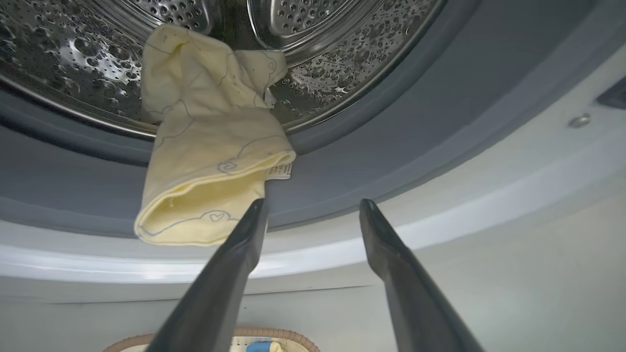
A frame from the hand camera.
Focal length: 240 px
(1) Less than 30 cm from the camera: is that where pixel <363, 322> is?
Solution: nope
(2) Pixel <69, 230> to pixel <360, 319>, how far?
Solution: 476 mm
